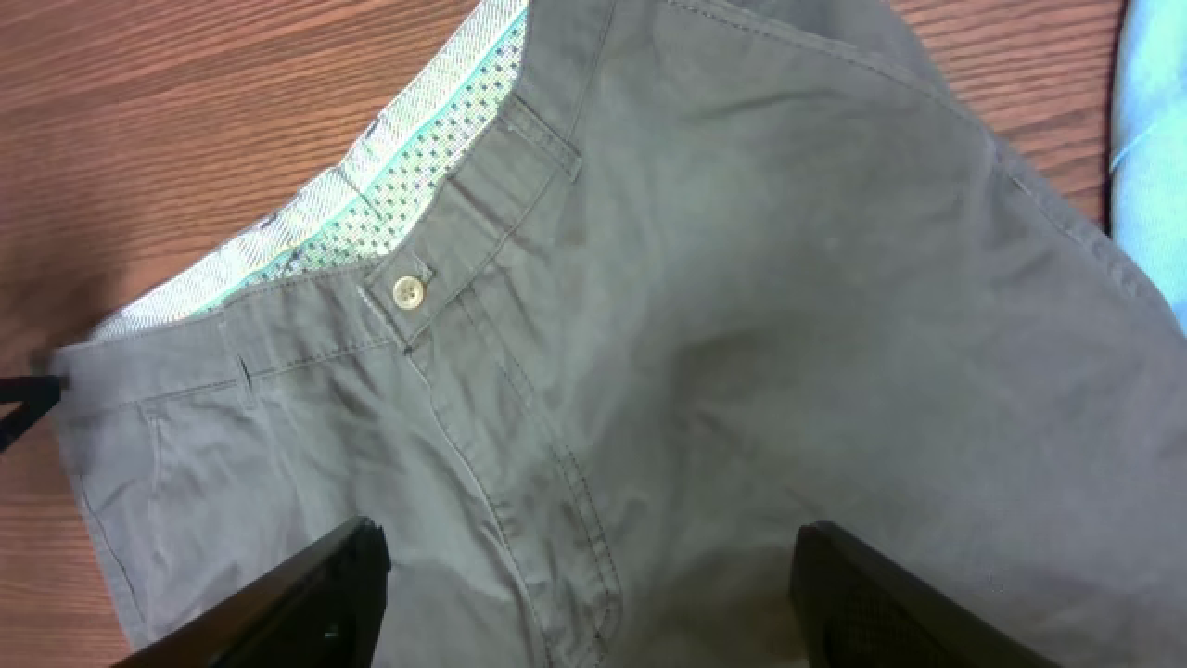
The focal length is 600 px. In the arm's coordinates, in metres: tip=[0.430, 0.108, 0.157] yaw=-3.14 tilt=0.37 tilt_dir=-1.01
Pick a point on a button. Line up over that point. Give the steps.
Button: pixel (407, 290)
Going straight down, the gripper lands at: (665, 377)
Error right in the image ≈ -0.118 m
Error up in the image ≈ 0.032 m
Image right, in the arm's axes = (cos(yaw), sin(yaw)) = (cos(-3.14), sin(-3.14)) = (-1.000, -0.002)
Image up, in the arm's axes = (-sin(yaw), cos(yaw)) = (0.002, -1.000)
Move = error right × image right + error up × image up = -0.118 × (-1.000, -0.002) + 0.032 × (0.002, -1.000) = (0.118, -0.032) m
Goal = tip + move = (0.430, 0.108) + (0.118, -0.032) = (0.548, 0.076) m
Distance to move = √(0.118² + (-0.032)²) = 0.122 m
Lined up before the move (within 0.02 m)? 0.122 ≥ 0.02, so no
